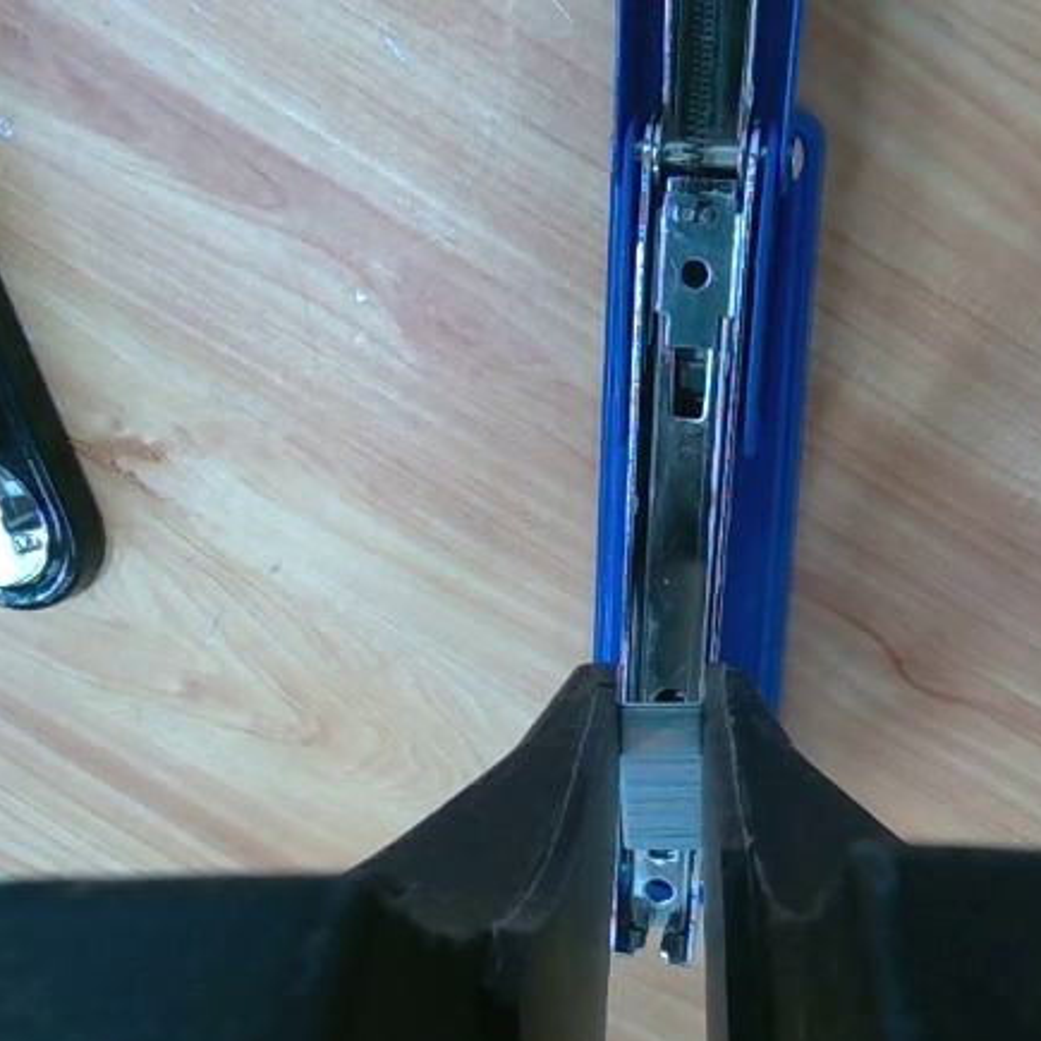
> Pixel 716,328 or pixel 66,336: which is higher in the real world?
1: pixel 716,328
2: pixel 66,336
1: pixel 716,328
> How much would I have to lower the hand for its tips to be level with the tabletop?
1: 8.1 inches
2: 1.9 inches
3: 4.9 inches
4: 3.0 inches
2: 1.9 inches
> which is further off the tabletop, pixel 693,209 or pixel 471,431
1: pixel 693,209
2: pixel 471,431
1: pixel 693,209
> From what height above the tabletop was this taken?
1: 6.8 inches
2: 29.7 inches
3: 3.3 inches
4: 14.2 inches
1: 6.8 inches
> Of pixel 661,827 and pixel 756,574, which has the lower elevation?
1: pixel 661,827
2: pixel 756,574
2: pixel 756,574
